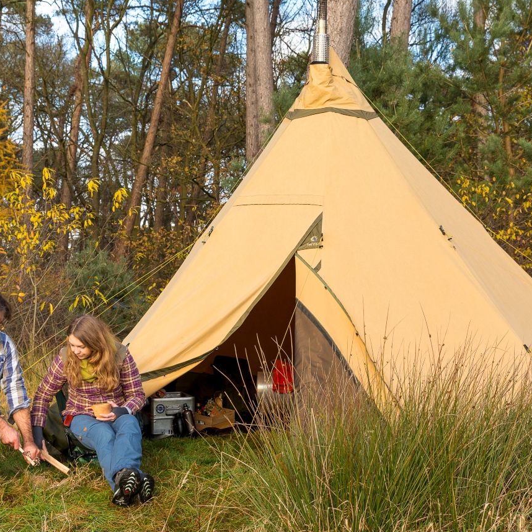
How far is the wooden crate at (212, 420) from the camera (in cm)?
483.6
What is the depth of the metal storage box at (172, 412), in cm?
465.6
